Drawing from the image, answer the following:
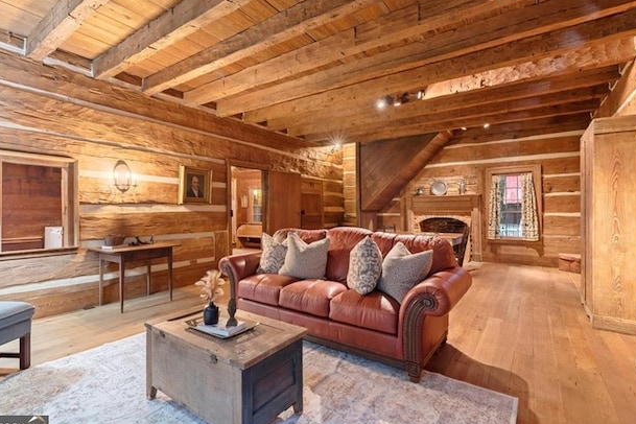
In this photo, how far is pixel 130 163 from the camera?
402 cm

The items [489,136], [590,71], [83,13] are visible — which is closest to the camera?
[83,13]

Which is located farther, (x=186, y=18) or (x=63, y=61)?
(x=63, y=61)

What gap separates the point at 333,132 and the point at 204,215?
3.01 m

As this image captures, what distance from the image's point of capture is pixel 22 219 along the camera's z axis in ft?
12.5

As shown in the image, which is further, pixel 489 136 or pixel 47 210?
pixel 489 136

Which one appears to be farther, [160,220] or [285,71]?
[160,220]

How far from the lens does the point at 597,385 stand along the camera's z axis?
2145mm

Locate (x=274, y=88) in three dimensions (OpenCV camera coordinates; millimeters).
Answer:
(-597, -1682, 4253)

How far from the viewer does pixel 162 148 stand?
14.3ft

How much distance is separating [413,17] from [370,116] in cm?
285

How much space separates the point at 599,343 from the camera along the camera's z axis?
2.81m

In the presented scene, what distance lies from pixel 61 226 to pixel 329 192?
542cm

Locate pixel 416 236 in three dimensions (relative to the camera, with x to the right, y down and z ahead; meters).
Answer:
(0.93, 0.23, 2.96)

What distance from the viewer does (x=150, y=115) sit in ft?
13.9

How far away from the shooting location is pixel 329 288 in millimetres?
2722

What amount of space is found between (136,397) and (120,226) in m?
2.63

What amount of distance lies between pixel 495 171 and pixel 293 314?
5.95 metres

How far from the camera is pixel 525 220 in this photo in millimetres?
6451

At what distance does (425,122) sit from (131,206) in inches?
191

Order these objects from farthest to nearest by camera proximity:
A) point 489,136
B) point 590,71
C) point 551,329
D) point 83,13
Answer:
1. point 489,136
2. point 590,71
3. point 551,329
4. point 83,13

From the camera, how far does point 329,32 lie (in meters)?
3.07

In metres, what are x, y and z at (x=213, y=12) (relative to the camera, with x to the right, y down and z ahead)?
(-0.80, -1.53, 2.40)
